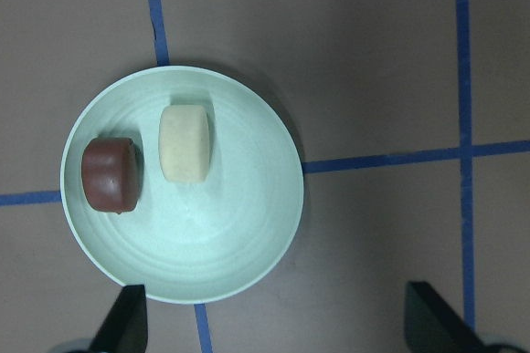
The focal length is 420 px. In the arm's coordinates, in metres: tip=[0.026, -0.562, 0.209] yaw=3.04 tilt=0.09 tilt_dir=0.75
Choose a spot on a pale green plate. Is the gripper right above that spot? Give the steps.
Pale green plate: pixel (199, 241)
Going straight down, the gripper lands at: (269, 168)
Gap right in the image ≈ -0.061 m
Gap up in the image ≈ -0.068 m
Image right, in the arm's axes = (cos(yaw), sin(yaw)) = (cos(3.04), sin(3.04)) = (-0.995, 0.101)
Image up, in the arm's axes = (-sin(yaw), cos(yaw)) = (-0.101, -0.995)
Move = gap right * image right + gap up * image up = -0.061 * (-0.995, 0.101) + (-0.068) * (-0.101, -0.995) = (0.068, 0.061) m
Goal = tip + move = (0.026, -0.562) + (0.068, 0.061) = (0.094, -0.501) m
Distance to move = sqrt(0.068^2 + 0.061^2) = 0.091 m
Lined up (within 0.02 m)? 0.091 >= 0.02, so no
